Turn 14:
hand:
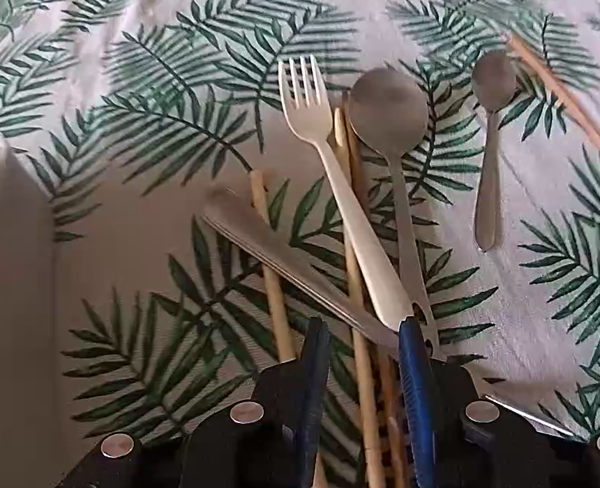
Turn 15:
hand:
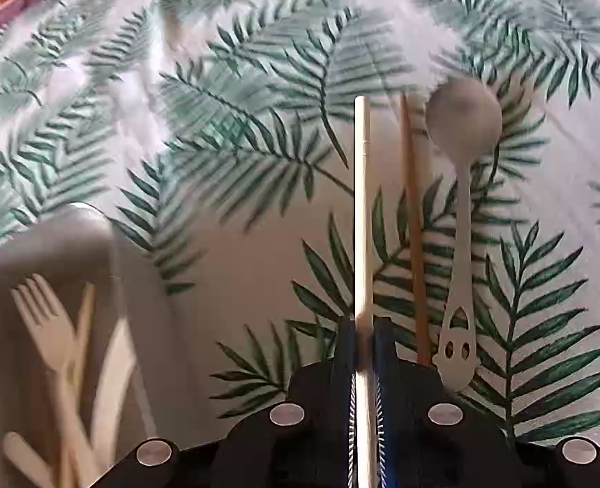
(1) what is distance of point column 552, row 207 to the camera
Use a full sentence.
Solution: Point column 552, row 207 lies at roughly 0.19 m from the camera.
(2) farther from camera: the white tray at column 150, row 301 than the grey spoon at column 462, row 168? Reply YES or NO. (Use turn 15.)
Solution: NO.
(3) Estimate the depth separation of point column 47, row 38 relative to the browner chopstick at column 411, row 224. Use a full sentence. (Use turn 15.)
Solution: Taking the browner chopstick at column 411, row 224 as the reference, point column 47, row 38 is farther away by 0.18 m.
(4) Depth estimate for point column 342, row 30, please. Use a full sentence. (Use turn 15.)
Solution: Measured from the camera, point column 342, row 30 is 0.28 m away.
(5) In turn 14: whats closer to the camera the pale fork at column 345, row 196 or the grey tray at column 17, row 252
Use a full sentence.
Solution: Depth-wise, of the pale fork at column 345, row 196 and the grey tray at column 17, row 252, the nearer is the grey tray.
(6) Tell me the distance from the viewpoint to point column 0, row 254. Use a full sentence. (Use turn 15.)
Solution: The distance between the lens and point column 0, row 254 is 0.18 m.
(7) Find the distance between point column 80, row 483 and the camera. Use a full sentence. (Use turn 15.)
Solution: From where the picture was taken, point column 80, row 483 is about 0.15 m away.
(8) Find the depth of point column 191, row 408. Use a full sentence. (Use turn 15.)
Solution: The camera depth at point column 191, row 408 is 0.16 m.
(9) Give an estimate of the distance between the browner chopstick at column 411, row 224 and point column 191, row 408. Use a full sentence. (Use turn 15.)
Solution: From the browner chopstick at column 411, row 224 to point column 191, row 408 it is 0.13 m.
